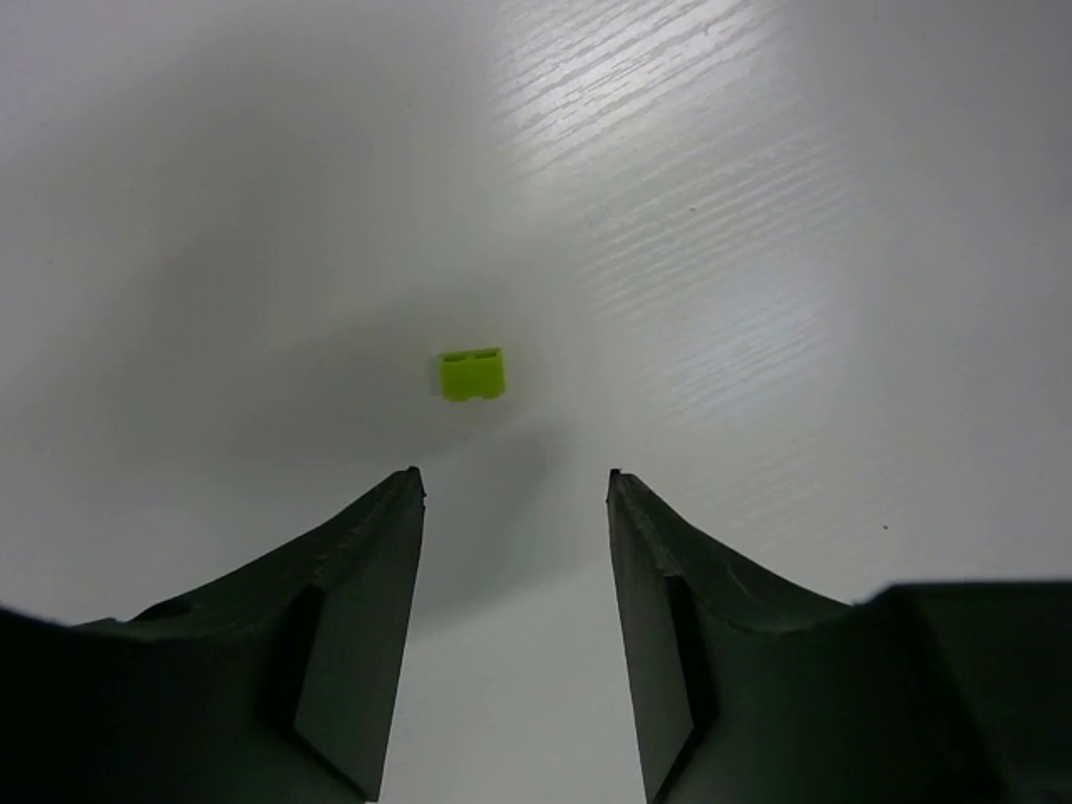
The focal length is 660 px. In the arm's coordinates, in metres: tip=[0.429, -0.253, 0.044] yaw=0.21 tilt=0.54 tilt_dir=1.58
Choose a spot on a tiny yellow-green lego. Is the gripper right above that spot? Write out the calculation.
Tiny yellow-green lego: pixel (473, 374)
Where the gripper would land: (503, 432)
Error right in the image ≈ -0.007 m
Error up in the image ≈ 0.019 m
Image right, in the arm's axes = (cos(yaw), sin(yaw)) = (cos(0.21), sin(0.21)) = (0.978, 0.208)
Image up, in the arm's axes = (-sin(yaw), cos(yaw)) = (-0.208, 0.978)
Move = error right × image right + error up × image up = -0.007 × (0.978, 0.208) + 0.019 × (-0.208, 0.978) = (-0.011, 0.017) m
Target = tip + move = (0.429, -0.253) + (-0.011, 0.017) = (0.418, -0.236) m
Distance to move = √((-0.011)² + 0.017²) = 0.02025 m
Lined up (within 0.02 m)? 0.02025 ≥ 0.02, so no
